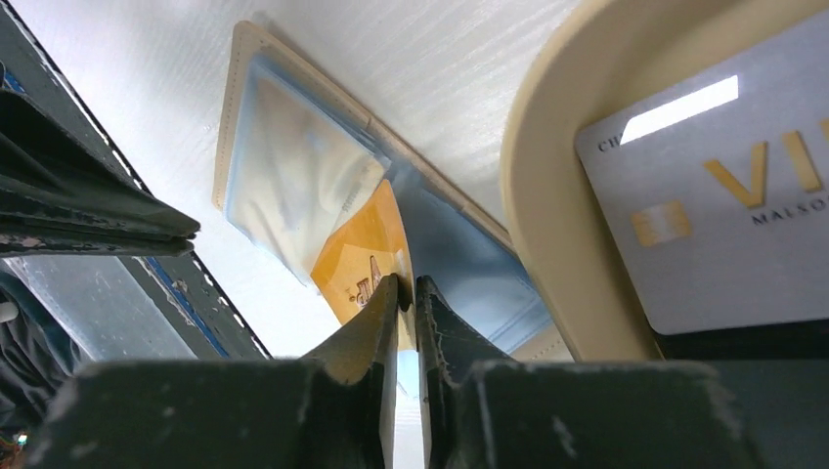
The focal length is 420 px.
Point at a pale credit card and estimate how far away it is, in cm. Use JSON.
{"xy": [706, 160], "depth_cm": 8.8}
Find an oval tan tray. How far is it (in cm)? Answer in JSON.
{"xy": [629, 46], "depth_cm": 8.8}
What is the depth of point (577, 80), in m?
0.085
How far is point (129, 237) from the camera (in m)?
0.137
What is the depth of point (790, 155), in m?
0.080
